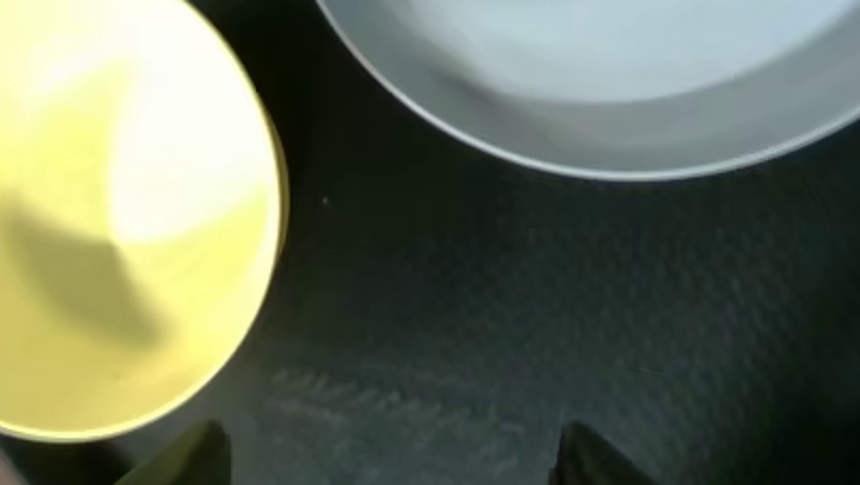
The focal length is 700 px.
[request] Do we move right or left to line up with the round yellow bowl at (58, 182)? Reply in plain English.
[reply] Going by the photo, left.
[request] Do we move right or left to line up with the round black tray at (792, 319)? Reply in plain English.
[reply] Going by the photo, right.
[request] how far forward must the claw go to be level with the round black tray at (792, 319)
Measure in centimetres. Reply in plain English.
[reply] 8.4 cm in the pointing direction.
